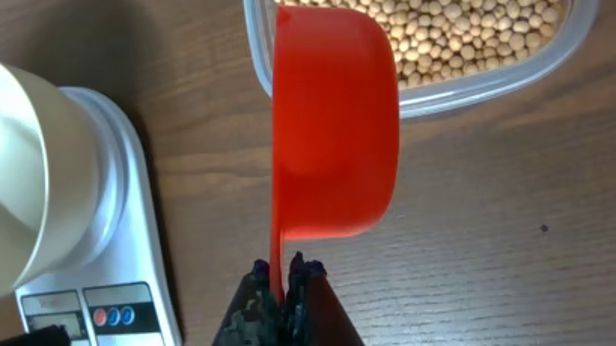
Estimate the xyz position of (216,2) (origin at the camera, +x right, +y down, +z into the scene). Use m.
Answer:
(-0.067, -0.124, 0.342)

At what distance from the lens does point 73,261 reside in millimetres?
359

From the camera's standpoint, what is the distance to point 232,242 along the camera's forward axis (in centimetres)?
34.9

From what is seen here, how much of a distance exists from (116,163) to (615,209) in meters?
0.307

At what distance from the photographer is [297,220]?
0.100 meters

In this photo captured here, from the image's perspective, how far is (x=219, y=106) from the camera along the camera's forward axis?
34.7 centimetres

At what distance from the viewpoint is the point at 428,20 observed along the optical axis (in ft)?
0.793

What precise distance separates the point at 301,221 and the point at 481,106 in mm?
215

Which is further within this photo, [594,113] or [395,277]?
[395,277]

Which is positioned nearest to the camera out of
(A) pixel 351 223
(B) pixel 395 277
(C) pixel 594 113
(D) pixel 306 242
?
(A) pixel 351 223

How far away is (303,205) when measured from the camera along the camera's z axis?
0.099m

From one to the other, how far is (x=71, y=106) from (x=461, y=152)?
256 millimetres

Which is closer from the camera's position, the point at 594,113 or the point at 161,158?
the point at 594,113

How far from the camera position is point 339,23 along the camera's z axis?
10.7 centimetres

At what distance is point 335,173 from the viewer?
0.324 feet

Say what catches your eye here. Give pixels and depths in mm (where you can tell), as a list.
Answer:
- red scoop (336,122): 98 mm
- clear tub (577,8)

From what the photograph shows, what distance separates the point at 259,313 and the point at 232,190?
0.891 feet

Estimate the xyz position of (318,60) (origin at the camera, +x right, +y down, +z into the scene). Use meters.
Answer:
(0.002, -0.023, 0.100)
